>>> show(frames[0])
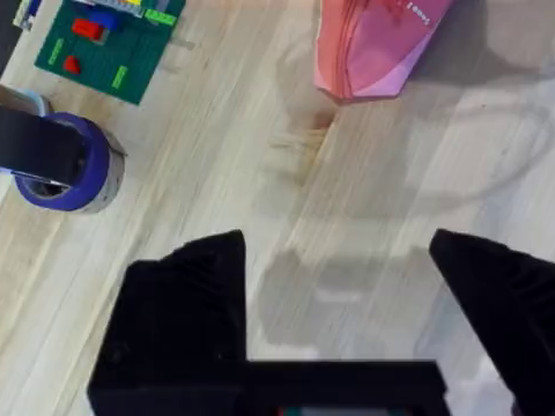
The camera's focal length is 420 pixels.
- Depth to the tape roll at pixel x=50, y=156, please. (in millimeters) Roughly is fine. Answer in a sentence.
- Seen from the camera, the tape roll at pixel x=50, y=156 lies at a depth of 342 millimetres.
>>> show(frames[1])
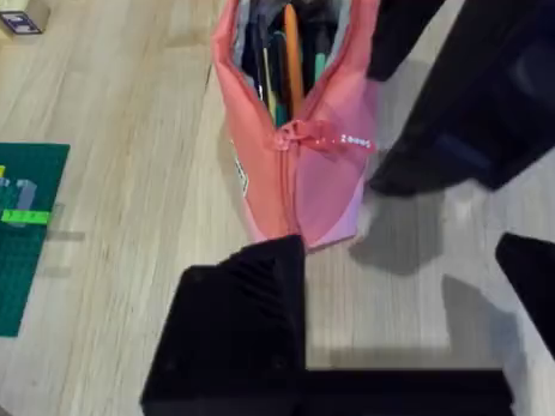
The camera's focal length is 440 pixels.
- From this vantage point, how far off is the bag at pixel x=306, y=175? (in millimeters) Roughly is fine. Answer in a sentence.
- The distance between the lens and the bag at pixel x=306, y=175 is 266 millimetres.
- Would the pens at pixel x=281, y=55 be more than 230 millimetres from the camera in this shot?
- yes
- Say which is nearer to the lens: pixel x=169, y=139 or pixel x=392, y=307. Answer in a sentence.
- In the depth comparison of pixel x=169, y=139 and pixel x=392, y=307, the closer one is pixel x=392, y=307.
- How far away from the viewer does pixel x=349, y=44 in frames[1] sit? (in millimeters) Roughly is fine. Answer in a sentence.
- Pixel x=349, y=44 in frames[1] lies at roughly 301 millimetres from the camera.
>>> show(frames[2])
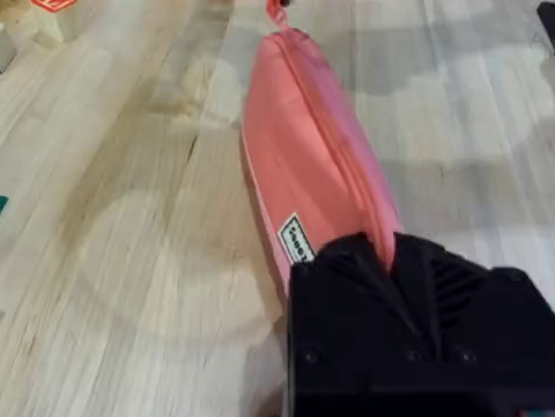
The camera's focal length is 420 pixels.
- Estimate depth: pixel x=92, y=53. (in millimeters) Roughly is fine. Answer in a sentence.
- Seen from the camera, pixel x=92, y=53 lies at a depth of 391 millimetres.
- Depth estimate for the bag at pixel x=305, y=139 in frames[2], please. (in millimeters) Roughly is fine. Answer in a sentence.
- The depth of the bag at pixel x=305, y=139 in frames[2] is 231 millimetres.
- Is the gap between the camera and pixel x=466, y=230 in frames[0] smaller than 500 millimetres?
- yes
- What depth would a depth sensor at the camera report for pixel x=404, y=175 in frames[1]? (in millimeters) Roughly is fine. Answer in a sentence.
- The depth at pixel x=404, y=175 in frames[1] is 193 millimetres.
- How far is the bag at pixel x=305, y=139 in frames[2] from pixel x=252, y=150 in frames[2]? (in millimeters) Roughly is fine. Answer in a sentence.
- Going straight from the bag at pixel x=305, y=139 in frames[2] to pixel x=252, y=150 in frames[2] covers 65 millimetres.
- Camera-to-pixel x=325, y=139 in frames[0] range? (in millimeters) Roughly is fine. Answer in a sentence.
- Seen from the camera, pixel x=325, y=139 in frames[0] lies at a depth of 389 millimetres.
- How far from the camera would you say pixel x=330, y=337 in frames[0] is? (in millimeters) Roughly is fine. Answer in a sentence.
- Looking through the camera, pixel x=330, y=337 in frames[0] is about 359 millimetres away.
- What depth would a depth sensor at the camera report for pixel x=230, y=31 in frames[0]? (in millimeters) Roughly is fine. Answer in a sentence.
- The range from the camera to pixel x=230, y=31 in frames[0] is 430 millimetres.
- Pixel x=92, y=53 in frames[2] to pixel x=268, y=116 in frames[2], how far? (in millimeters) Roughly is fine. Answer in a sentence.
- The vector from pixel x=92, y=53 in frames[2] to pixel x=268, y=116 in frames[2] has a length of 222 millimetres.
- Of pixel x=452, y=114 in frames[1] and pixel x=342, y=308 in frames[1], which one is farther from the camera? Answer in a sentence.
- Of pixel x=342, y=308 in frames[1] and pixel x=452, y=114 in frames[1], the one farther from the camera is pixel x=342, y=308 in frames[1].
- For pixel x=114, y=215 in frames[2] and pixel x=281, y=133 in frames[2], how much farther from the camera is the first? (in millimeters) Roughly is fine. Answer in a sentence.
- The distance from the camera to pixel x=114, y=215 in frames[2] exceeds that to pixel x=281, y=133 in frames[2] by 47 millimetres.
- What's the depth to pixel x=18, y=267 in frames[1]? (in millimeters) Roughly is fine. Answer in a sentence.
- Measured from the camera, pixel x=18, y=267 in frames[1] is 350 millimetres away.
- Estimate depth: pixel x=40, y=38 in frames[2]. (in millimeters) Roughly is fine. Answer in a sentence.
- The camera sees pixel x=40, y=38 in frames[2] at a depth of 393 millimetres.
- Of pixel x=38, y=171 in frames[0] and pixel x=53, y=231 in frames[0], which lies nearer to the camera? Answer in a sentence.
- Of pixel x=38, y=171 in frames[0] and pixel x=53, y=231 in frames[0], nearest the camera position is pixel x=38, y=171 in frames[0].
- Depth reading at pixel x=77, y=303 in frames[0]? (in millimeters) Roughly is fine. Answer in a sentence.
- Along the camera's viewing axis, pixel x=77, y=303 in frames[0] is 421 millimetres out.
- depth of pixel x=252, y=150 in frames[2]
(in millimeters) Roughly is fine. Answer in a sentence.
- From the lens, pixel x=252, y=150 in frames[2] is about 287 millimetres away.
